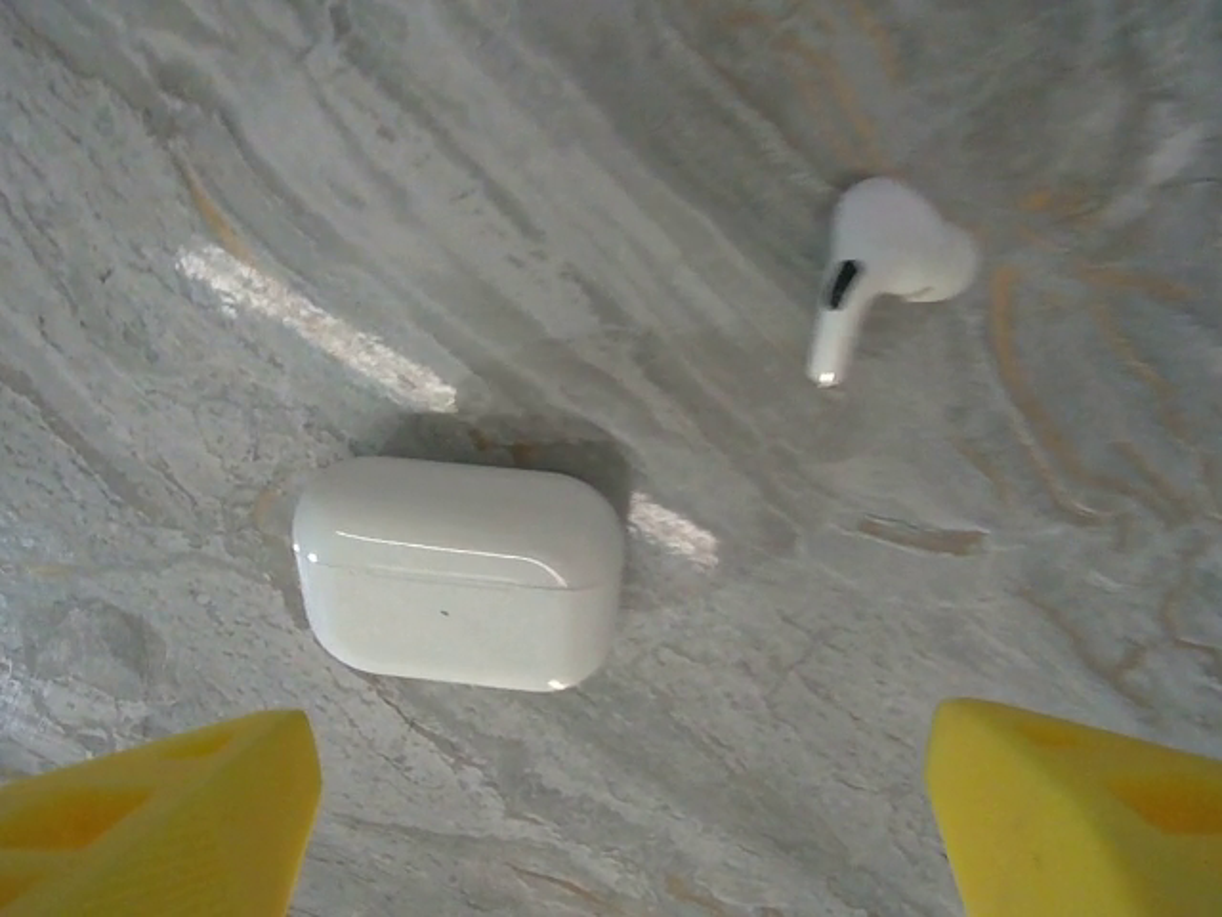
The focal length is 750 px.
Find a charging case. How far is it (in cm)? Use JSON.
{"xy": [459, 570], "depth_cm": 12.8}
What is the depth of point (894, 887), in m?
0.184
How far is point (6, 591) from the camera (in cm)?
16.6
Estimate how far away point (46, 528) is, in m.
0.157
